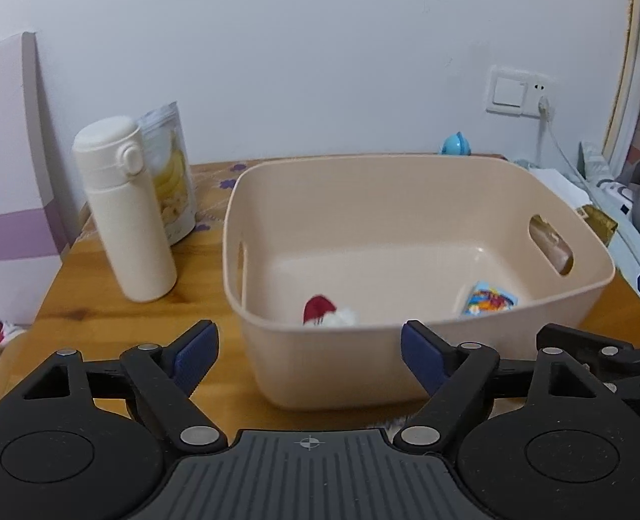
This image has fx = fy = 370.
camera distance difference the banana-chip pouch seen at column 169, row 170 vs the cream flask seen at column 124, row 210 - 4.4 in
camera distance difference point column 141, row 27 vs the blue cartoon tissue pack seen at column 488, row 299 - 4.2 in
